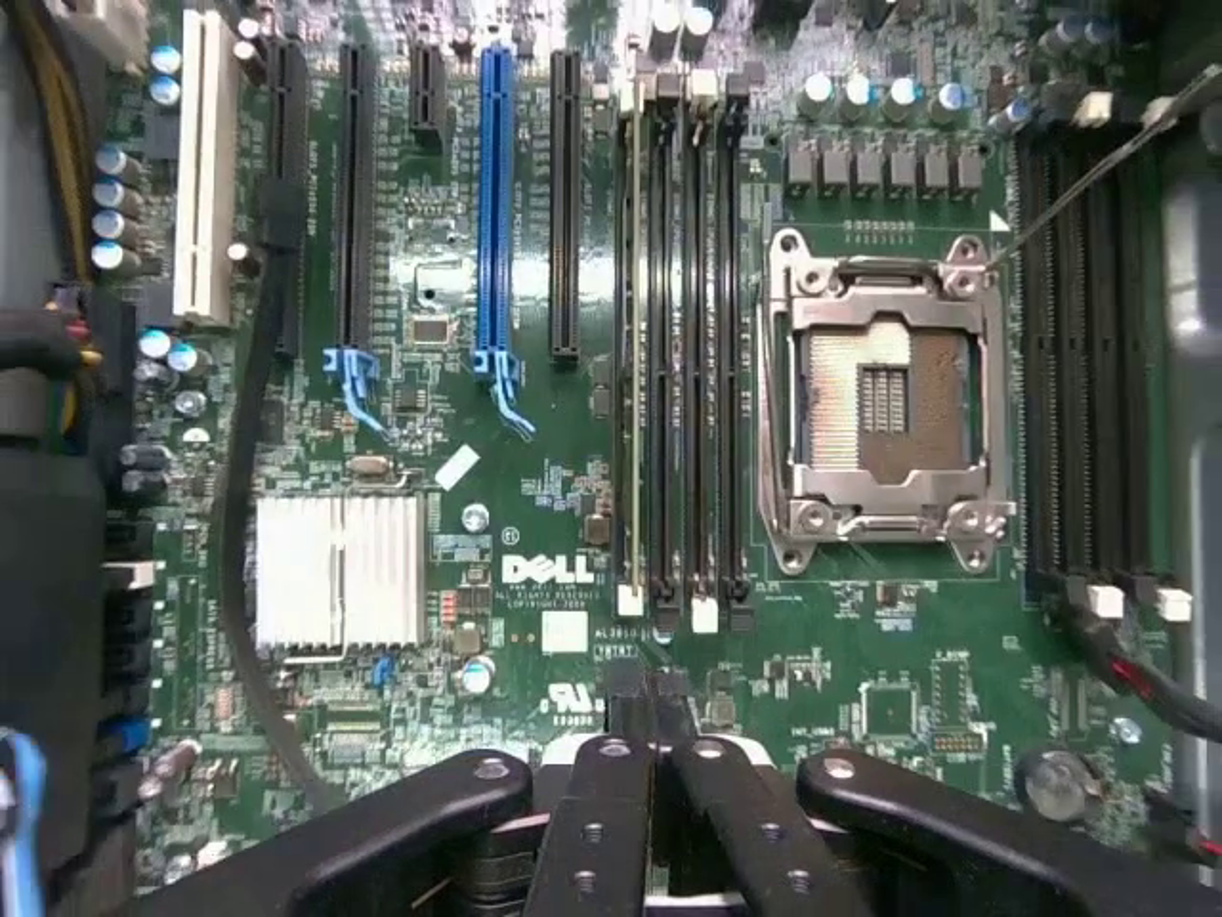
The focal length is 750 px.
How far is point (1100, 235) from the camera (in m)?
0.23
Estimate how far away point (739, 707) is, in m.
0.22
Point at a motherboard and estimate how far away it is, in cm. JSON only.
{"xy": [663, 377], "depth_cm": 22.0}
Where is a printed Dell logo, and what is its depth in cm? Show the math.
Location: (541, 568)
Edge pixels: (503, 569), (589, 569)
Apparent size = 589 − 503 = 86 px
Physical size ≈ 2.5 cm
Depth = focal length × physical size ÷ apparent size = 750 × 2.5 ÷ 86 = 21.8 cm
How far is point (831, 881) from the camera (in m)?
0.08
